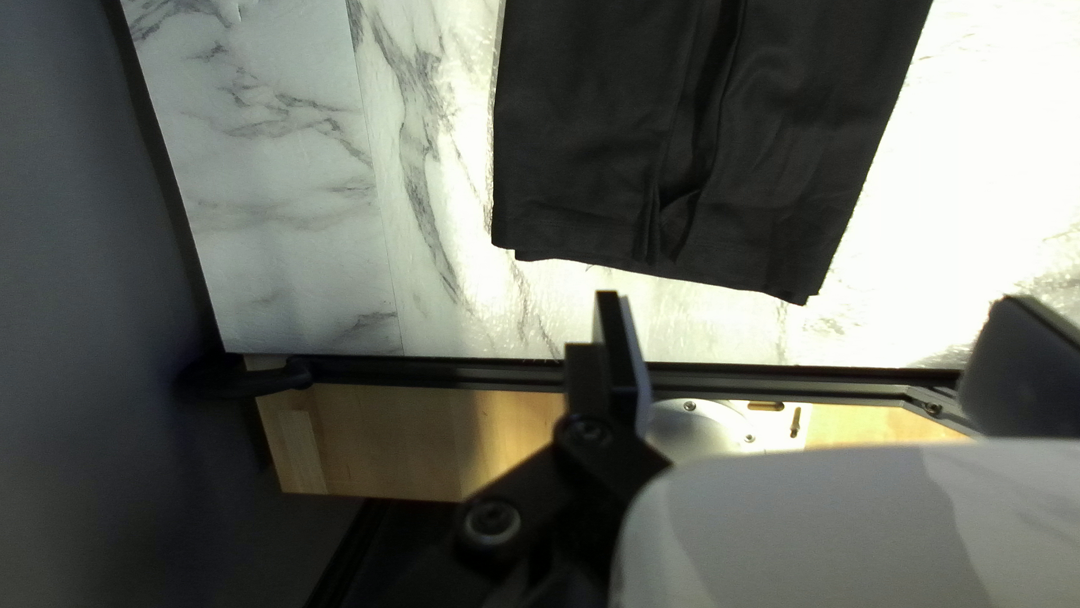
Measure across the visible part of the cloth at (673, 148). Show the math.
Physical span ≈ 23.8 cm
Opposite edges: (494, 146), (874, 152)
Span in pixels = √((874 − 494)² + (152 − 146)²) = 380 px
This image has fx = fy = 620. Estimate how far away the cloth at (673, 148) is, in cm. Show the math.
Depth = focal length × physical span / span in pixels = 620 × 23.8 / 380 = 38.8 cm
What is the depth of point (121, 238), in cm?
45.1
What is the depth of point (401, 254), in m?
0.47
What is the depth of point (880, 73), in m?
0.36
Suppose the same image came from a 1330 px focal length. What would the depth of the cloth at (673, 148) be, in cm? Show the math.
Depth = focal length × physical span / span in pixels = 1330 × 23.8 / 380 = 83.3 cm
